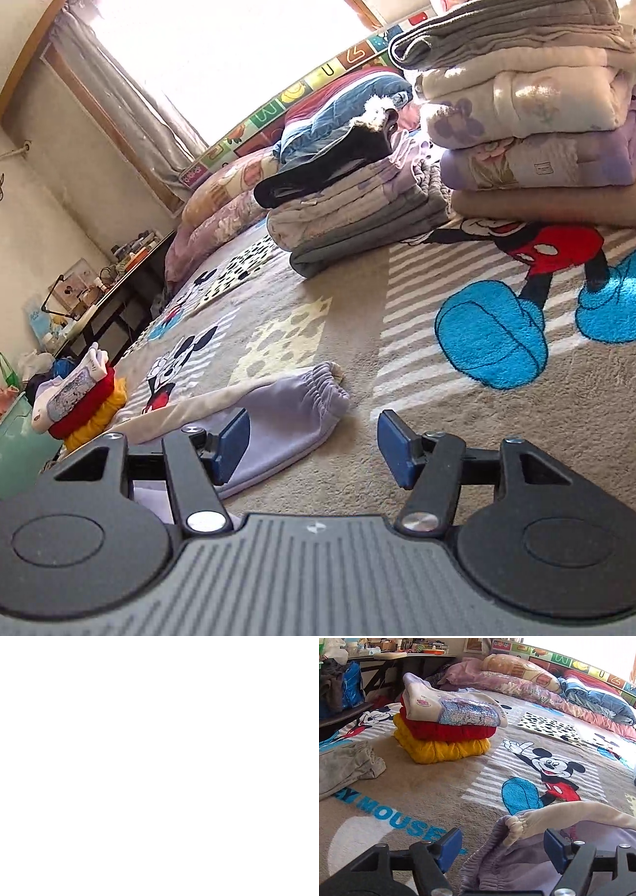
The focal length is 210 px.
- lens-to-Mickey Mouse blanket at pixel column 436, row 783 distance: 368 mm
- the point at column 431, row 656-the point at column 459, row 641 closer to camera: the point at column 431, row 656
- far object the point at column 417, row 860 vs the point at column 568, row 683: the point at column 568, row 683
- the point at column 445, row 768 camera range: 419 mm
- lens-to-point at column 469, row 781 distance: 392 mm
